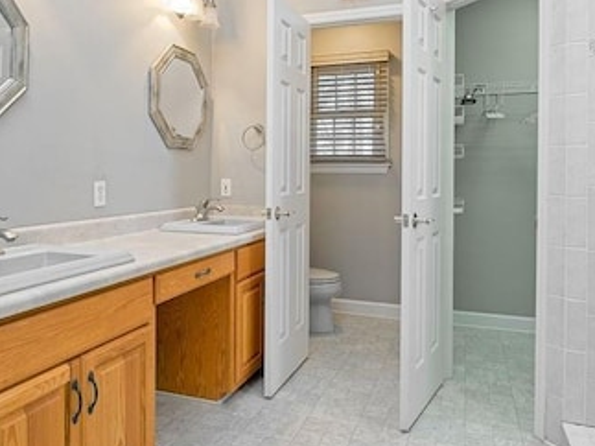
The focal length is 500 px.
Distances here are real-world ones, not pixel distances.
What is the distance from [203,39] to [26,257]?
198 centimetres

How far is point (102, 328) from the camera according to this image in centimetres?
159

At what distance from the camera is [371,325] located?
3.84 metres

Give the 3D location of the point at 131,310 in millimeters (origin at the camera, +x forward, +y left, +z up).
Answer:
(1731, 572, -295)

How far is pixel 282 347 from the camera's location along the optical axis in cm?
273

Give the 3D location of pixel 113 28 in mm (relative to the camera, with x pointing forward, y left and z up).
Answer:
(2398, 920, 975)

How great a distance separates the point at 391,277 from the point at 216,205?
1572 millimetres

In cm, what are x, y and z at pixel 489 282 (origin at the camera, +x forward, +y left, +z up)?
(381, -144, -44)

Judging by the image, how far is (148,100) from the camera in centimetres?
270

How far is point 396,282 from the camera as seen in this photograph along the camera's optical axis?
3944 mm

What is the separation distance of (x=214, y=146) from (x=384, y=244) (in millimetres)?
1555

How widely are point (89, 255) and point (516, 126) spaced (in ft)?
10.3

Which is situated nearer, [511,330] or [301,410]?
[301,410]

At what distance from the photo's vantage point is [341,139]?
406 cm

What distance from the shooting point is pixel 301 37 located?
9.25ft

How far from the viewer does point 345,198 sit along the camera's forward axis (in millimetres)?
4099

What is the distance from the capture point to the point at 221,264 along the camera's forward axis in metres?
2.38

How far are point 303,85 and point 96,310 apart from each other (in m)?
1.79

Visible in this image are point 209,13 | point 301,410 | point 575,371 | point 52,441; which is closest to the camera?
point 52,441

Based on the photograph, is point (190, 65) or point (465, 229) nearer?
point (190, 65)

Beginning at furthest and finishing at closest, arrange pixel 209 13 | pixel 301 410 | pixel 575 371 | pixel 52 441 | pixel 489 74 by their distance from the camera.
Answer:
pixel 489 74 > pixel 209 13 > pixel 301 410 > pixel 575 371 > pixel 52 441

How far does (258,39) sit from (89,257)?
214 centimetres

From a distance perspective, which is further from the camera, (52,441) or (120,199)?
(120,199)
